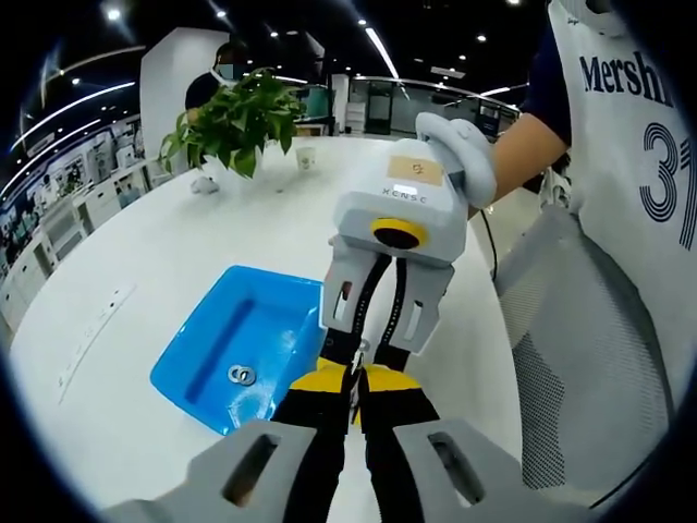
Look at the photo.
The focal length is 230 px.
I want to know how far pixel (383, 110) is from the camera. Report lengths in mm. approximately 5050 millimetres
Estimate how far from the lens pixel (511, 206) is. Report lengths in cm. approximately 289.1 centimetres
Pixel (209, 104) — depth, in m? approximately 0.404 metres
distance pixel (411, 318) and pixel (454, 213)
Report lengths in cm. approximately 7.8 centimetres
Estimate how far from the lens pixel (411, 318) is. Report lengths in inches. approximately 5.6 inches
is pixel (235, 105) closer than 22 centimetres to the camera no
